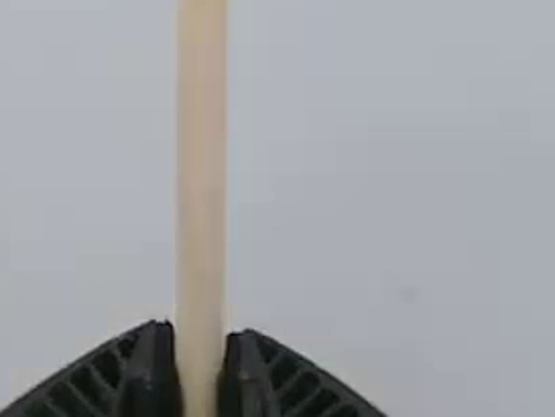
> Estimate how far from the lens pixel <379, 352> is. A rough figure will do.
That's 17 inches.
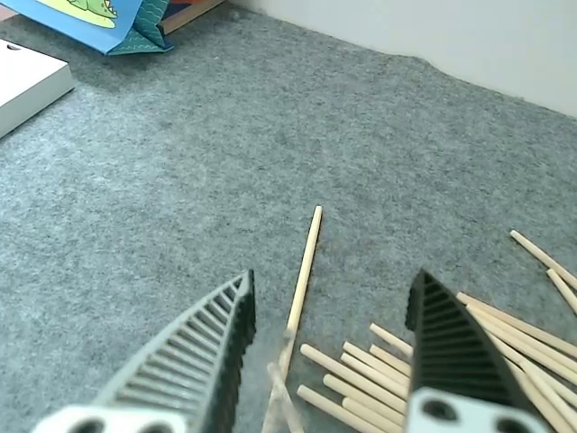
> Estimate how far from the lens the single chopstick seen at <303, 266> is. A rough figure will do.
That's 10 inches.
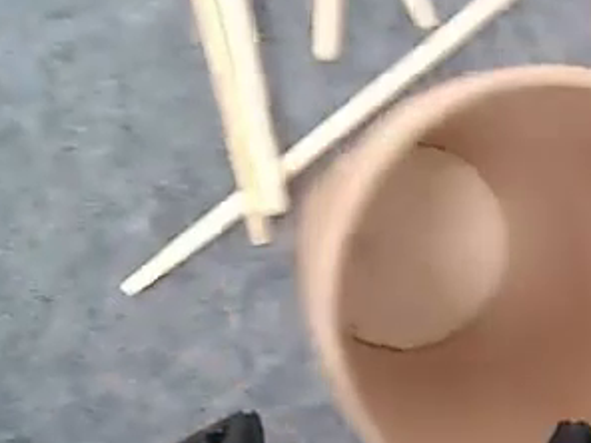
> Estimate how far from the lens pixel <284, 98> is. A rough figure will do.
That's 9 inches.
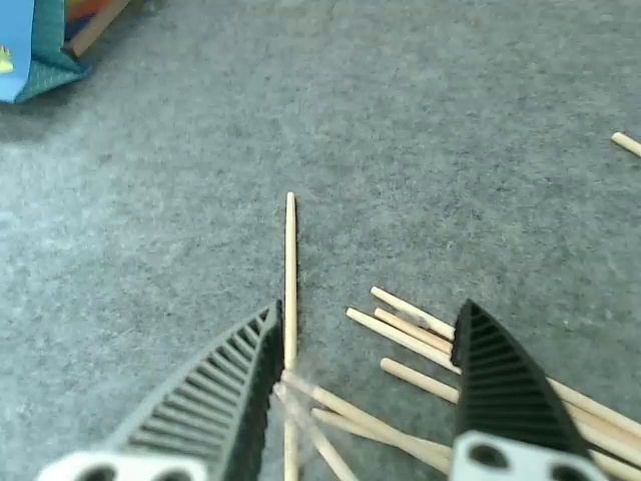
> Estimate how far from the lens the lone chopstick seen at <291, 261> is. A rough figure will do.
That's 10 inches.
